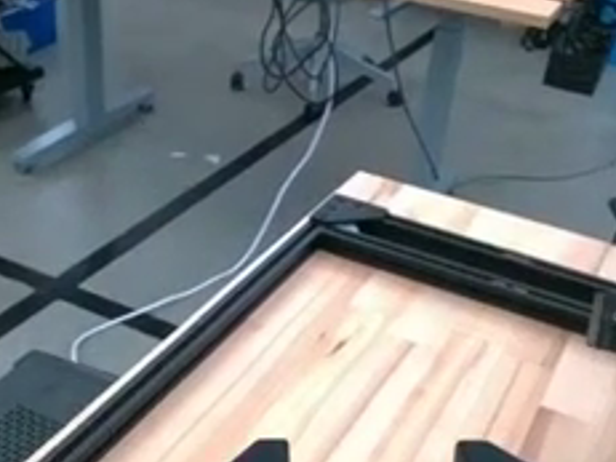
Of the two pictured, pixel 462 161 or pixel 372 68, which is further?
pixel 372 68

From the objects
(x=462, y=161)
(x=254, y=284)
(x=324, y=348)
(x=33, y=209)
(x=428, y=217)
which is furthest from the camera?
(x=462, y=161)

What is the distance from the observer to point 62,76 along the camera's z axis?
3.576 meters

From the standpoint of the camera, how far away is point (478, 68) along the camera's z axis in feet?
13.343

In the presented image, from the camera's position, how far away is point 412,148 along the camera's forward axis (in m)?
3.221

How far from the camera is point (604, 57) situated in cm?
222.7

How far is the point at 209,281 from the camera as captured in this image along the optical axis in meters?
2.371

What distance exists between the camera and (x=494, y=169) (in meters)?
3.130

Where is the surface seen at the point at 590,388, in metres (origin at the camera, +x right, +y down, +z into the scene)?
(0.228, 0.127, 0.690)

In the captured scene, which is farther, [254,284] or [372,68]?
[372,68]

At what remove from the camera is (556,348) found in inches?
28.94

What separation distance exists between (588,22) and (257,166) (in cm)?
121.0

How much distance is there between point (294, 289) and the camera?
778 mm

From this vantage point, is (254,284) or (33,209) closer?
(254,284)

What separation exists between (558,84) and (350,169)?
3.188 feet

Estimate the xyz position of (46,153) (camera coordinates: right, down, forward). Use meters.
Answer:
(-0.864, -0.250, 2.889)

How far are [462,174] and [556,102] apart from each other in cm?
94.9

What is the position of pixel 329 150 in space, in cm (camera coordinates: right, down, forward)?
(7.4, -27.8, 314.7)

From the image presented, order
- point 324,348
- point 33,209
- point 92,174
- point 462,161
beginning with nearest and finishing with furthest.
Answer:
1. point 324,348
2. point 33,209
3. point 92,174
4. point 462,161

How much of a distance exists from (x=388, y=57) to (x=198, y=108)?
2.722ft

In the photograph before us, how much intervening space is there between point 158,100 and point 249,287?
111.58 inches

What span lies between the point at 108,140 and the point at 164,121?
263 millimetres

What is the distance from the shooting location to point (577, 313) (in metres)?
0.760
